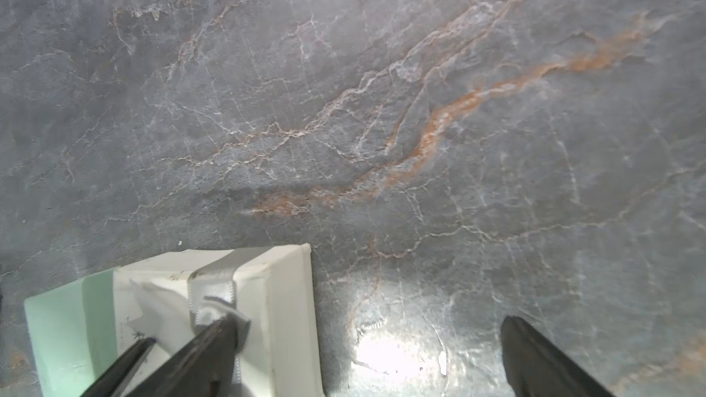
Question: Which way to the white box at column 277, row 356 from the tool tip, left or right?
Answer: left

